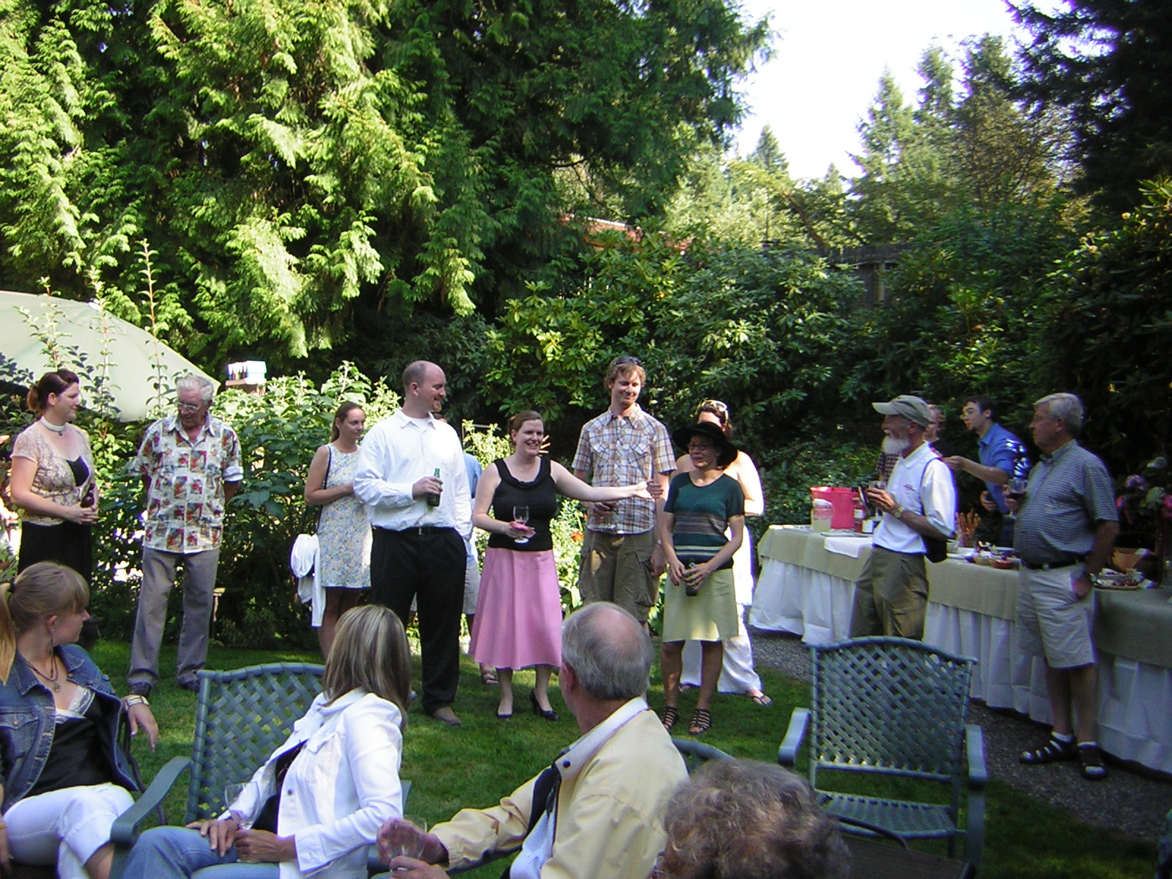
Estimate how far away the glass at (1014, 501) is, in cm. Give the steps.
Endpoints: (1021, 479), (1013, 519)
True size ≈ 19.3 cm
Size in the image = √((1021 - 1013)² + (519 - 479)²) = 41 px
Focal length ≈ 1220 px
Depth = focal length × true size / size in the image = 1220 × 19.3 / 41 = 574.3 cm
